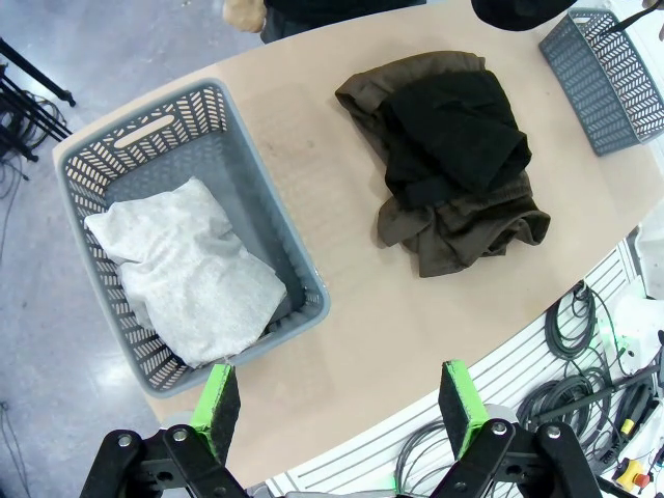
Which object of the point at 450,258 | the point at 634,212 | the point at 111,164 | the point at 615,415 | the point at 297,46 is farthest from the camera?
the point at 615,415

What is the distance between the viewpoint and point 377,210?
53.5 cm

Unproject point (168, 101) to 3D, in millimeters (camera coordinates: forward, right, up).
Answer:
(383, -187, 174)

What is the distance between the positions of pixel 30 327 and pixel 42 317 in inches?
3.25

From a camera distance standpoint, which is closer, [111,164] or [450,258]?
[111,164]

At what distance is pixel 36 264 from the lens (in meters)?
1.209

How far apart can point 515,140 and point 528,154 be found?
5.2 cm

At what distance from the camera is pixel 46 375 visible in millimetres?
1176

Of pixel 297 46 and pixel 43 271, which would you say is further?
pixel 43 271

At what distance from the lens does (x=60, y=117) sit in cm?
127.2

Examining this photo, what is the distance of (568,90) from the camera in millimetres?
623

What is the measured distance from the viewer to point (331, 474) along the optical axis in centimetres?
62.1

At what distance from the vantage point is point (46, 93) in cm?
127.3

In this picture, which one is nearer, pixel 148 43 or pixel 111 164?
pixel 111 164

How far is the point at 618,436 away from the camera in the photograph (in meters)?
0.699

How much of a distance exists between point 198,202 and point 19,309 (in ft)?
4.621

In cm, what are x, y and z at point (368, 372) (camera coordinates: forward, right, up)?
(51.0, 5.4, -17.2)

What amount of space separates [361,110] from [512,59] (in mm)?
373

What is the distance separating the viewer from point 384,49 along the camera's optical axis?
0.566m

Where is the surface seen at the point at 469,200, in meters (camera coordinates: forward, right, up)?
(0.480, 0.187, 0.068)

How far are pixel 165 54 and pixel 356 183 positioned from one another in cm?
137.3

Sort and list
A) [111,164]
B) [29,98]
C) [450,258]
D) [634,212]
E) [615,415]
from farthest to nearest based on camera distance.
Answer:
[29,98] > [615,415] > [634,212] > [450,258] > [111,164]

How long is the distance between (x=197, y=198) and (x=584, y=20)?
859 mm
